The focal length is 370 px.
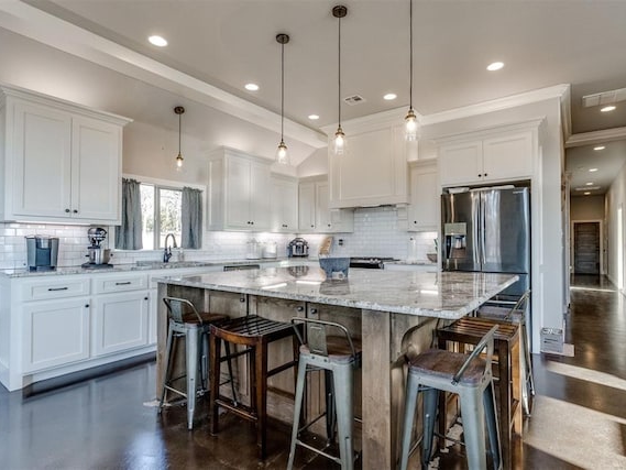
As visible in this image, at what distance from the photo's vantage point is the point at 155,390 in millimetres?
2925

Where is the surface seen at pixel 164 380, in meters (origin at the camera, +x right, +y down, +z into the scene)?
(-1.04, 1.02, 2.61)

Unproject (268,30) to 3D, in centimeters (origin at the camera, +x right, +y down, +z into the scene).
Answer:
(-36, -169, 304)

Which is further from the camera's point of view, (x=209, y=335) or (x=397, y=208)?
(x=397, y=208)

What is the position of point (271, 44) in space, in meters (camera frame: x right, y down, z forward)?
(-0.36, -1.68, 3.25)

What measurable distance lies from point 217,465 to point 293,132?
459 centimetres

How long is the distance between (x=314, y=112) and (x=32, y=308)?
3716mm

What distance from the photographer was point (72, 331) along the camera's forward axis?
3282mm

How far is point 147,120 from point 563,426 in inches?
194

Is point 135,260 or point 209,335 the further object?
point 135,260

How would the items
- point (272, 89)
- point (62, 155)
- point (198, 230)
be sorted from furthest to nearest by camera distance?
point (198, 230) → point (272, 89) → point (62, 155)

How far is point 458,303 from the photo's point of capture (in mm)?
1508

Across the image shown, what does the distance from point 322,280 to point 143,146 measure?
10.7 feet

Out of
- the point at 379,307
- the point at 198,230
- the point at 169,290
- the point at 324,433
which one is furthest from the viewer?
the point at 198,230

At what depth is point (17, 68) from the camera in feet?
10.9

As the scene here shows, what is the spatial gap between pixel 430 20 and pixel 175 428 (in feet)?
11.3

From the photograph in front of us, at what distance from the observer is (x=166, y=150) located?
4781 mm

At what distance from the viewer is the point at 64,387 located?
3.03 m

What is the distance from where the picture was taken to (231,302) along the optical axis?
8.81ft

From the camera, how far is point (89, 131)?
3.62 meters

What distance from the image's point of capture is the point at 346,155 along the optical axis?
5.35m

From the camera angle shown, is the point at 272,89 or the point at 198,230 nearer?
the point at 272,89

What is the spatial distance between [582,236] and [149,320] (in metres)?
13.8
